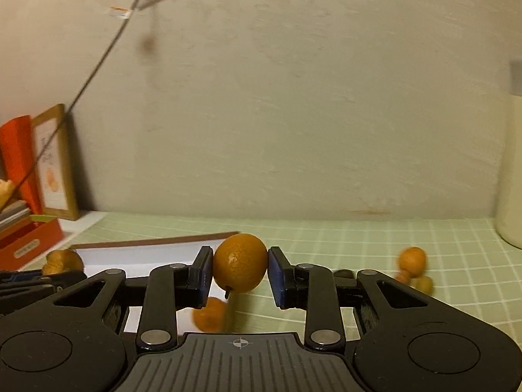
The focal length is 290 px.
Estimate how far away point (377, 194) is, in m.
0.467
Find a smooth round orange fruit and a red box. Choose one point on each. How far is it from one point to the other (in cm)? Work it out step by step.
Smooth round orange fruit: pixel (240, 261), depth: about 12.8 cm
Red box: pixel (13, 247), depth: about 48.5 cm
Gap across the image: about 51.7 cm
Depth gap = 48.5 - 12.8 = 35.7 cm
Straight-line distance = sqrt(gap across the image^2 + depth gap^2) = sqrt(51.7^2 + 35.7^2) = 62.8 cm
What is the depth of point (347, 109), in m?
0.443
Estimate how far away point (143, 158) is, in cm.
66.7
